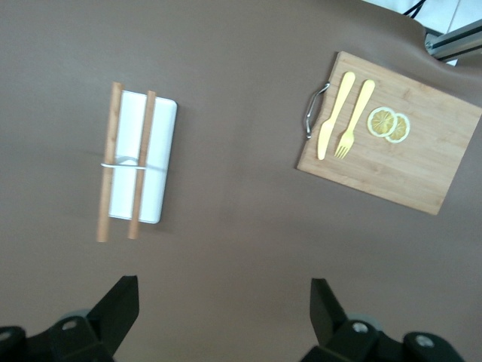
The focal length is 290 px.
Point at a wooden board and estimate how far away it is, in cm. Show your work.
Pixel: (422, 161)
Edges: (364, 192), (411, 79)
Apparent span = sqrt((411 - 364)**2 + (192 - 79)**2) = 122 px
Actual span ~ 24.4 cm
Distance = focal length * actual span / apparent span = 290 * 24.4 / 122 = 58.0 cm
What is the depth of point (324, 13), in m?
0.55
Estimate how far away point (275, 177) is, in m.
0.59
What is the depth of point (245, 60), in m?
0.55
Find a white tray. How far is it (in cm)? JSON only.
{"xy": [157, 173], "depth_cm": 55.8}
